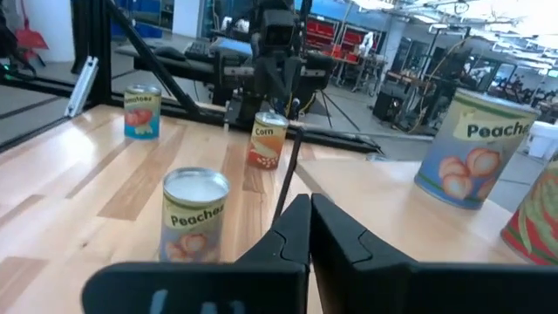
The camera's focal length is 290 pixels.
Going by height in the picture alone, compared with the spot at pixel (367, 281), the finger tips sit higher.
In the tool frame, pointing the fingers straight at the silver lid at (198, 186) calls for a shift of 9.6 cm left and 6.9 cm down.
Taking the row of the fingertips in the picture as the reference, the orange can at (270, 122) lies above it.
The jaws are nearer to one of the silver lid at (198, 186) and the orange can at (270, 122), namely the silver lid.
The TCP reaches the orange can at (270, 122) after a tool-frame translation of 3.6 cm left, 6.4 cm down and 42.4 cm forward.
